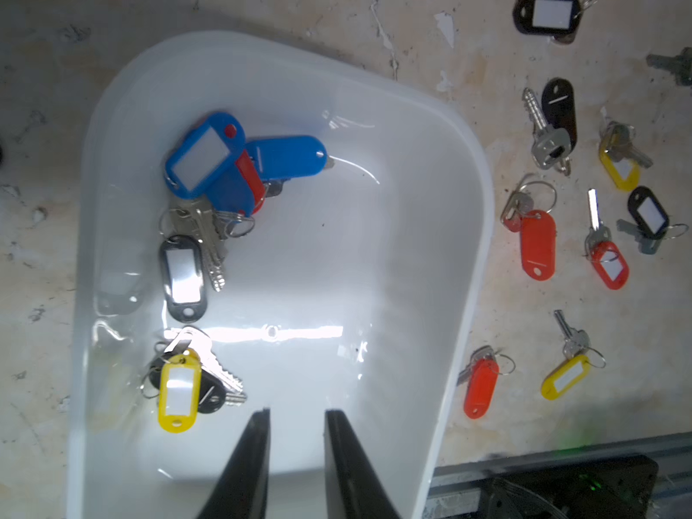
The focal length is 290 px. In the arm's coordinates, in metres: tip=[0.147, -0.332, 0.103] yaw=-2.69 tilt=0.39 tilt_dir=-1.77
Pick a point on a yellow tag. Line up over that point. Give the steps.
Yellow tag: pixel (573, 370)
Going straight down, the gripper lands at: (271, 322)
Gap right in the image ≈ 0.257 m
Gap up in the image ≈ -0.063 m
Image right, in the arm's axes = (cos(yaw), sin(yaw)) = (cos(-2.69), sin(-2.69)) = (-0.900, -0.436)
Image up, in the arm's axes = (-sin(yaw), cos(yaw)) = (0.436, -0.900)
Move = gap right × image right + gap up × image up = 0.257 × (-0.900, -0.436) + (-0.063) × (0.436, -0.900) = (-0.259, -0.055) m
Target = tip + move = (0.147, -0.332) + (-0.259, -0.055) = (-0.112, -0.387) m
Distance to move = √((-0.259)² + (-0.055)²) = 0.265 m
Lined up before moving (within 0.02 m)? 0.265 ≥ 0.02, so no
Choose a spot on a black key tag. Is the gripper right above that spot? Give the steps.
Black key tag: pixel (542, 17)
Going straight down, the gripper lands at: (271, 322)
Gap right in the image ≈ 0.179 m
Gap up in the image ≈ 0.180 m
Image right, in the arm's axes = (cos(yaw), sin(yaw)) = (cos(-2.69), sin(-2.69)) = (-0.900, -0.436)
Image up, in the arm's axes = (-sin(yaw), cos(yaw)) = (0.436, -0.900)
Move = gap right × image right + gap up × image up = 0.179 × (-0.900, -0.436) + 0.180 × (0.436, -0.900) = (-0.083, -0.240) m
Target = tip + move = (0.147, -0.332) + (-0.083, -0.240) = (0.064, -0.572) m
Distance to move = √((-0.083)² + (-0.240)²) = 0.254 m
Lined up (within 0.02 m)? 0.254 ≥ 0.02, so no
